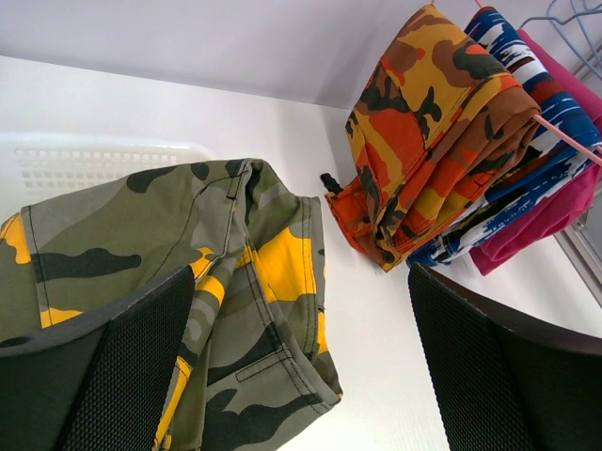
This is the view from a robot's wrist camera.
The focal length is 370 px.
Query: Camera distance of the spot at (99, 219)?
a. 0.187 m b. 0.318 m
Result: b
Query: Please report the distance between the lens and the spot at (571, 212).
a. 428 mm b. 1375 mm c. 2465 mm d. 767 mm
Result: a
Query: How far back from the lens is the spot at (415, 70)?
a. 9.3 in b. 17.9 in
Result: b
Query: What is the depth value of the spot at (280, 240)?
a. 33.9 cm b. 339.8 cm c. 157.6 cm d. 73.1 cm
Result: a
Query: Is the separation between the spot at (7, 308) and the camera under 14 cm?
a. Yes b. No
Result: b
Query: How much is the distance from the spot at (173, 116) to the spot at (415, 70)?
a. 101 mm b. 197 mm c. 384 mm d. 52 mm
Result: c
